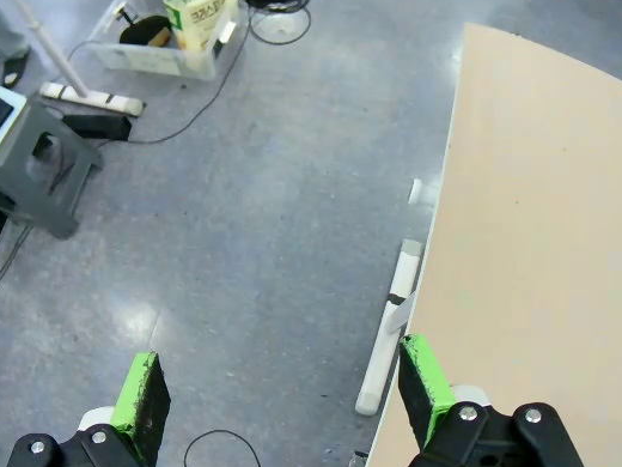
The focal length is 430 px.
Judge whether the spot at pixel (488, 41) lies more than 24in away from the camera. no
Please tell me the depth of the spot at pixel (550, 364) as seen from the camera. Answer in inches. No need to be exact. about 13in
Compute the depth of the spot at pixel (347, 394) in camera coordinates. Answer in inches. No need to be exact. about 48in
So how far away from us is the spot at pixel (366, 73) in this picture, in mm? about 1567mm
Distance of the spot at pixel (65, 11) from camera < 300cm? yes
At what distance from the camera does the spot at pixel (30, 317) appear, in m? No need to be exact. about 1.38m
